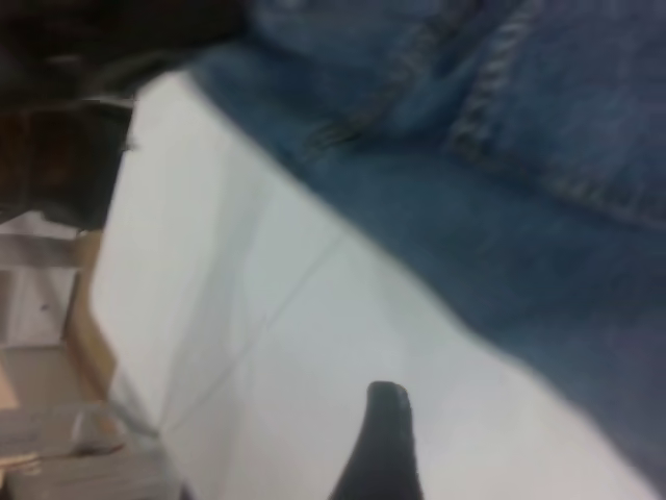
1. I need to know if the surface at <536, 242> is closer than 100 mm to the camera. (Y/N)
N
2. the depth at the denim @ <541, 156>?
about 288 mm
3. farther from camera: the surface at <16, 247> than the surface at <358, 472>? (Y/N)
Y
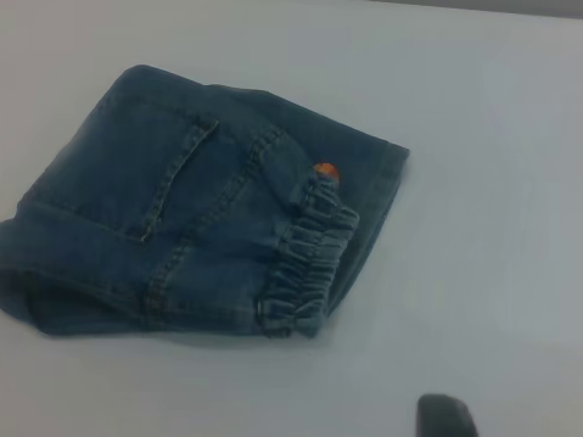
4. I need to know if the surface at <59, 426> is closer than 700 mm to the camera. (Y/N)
Y
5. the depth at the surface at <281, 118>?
about 623 mm
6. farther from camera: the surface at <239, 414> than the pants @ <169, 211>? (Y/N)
N
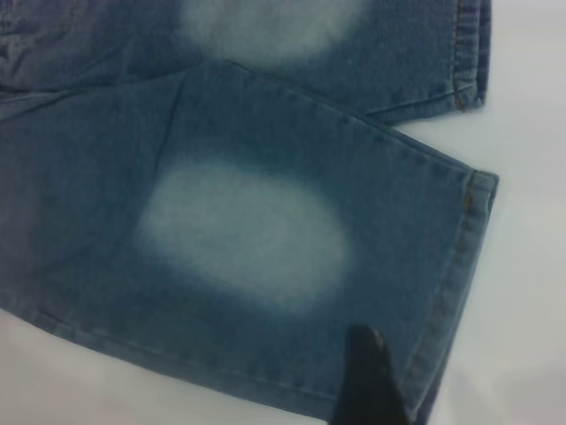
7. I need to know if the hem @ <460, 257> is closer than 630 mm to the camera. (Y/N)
Y
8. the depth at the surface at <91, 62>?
about 485 mm
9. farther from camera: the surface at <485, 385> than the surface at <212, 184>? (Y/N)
N
